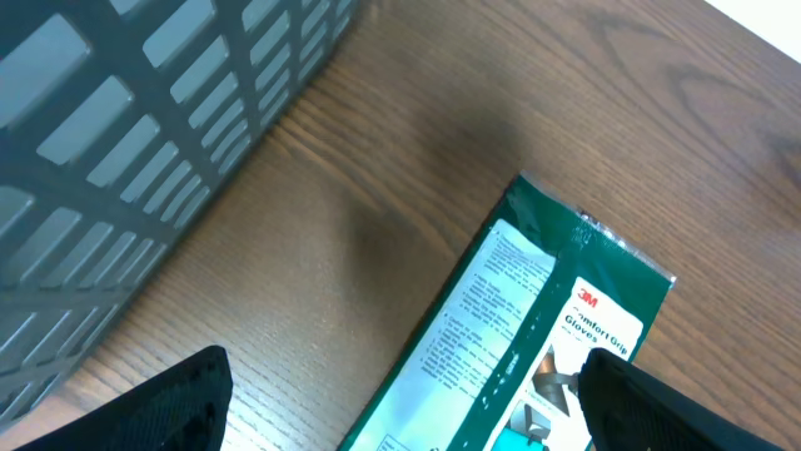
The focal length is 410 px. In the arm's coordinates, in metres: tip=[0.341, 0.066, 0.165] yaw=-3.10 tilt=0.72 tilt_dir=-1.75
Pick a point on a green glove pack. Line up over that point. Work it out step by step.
Green glove pack: pixel (555, 292)
Spot straight below the gripper: (349, 343)
Error right in the picture: about 0.139 m
Error up in the picture: about 0.034 m
Picture right, in the arm's axes = (cos(yaw), sin(yaw)) = (cos(-3.10), sin(-3.10)) = (-0.999, -0.042)
Picture up, in the arm's axes = (-sin(yaw), cos(yaw)) = (0.042, -0.999)
Move = error right * picture right + error up * picture up = 0.139 * (-0.999, -0.042) + 0.034 * (0.042, -0.999) = (-0.137, -0.040) m
Goal = tip + move = (0.341, 0.066) + (-0.137, -0.040) = (0.204, 0.026) m
Distance to move = sqrt((-0.137)^2 + (-0.040)^2) = 0.143 m
Lined up before the move (within 0.02 m)? 0.143 >= 0.02, so no
